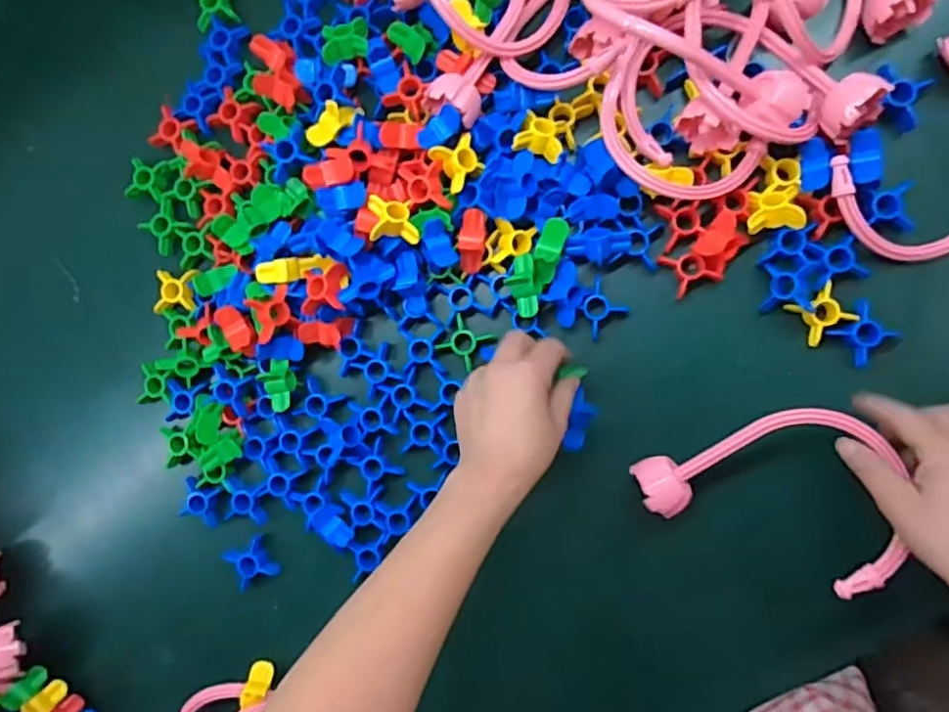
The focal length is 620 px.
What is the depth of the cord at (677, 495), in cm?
47.9
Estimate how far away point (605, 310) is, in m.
0.53
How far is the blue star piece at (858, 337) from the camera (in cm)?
50.6
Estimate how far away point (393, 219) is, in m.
0.52
